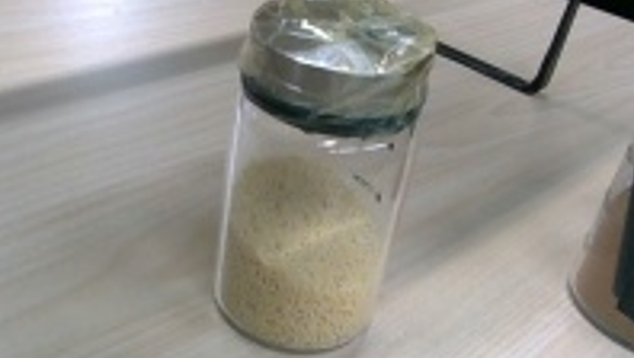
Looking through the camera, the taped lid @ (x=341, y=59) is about 188 millimetres away.
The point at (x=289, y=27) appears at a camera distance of 194 millimetres.
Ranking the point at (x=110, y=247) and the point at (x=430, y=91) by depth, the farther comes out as the point at (x=430, y=91).
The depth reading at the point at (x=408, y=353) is 252 millimetres.
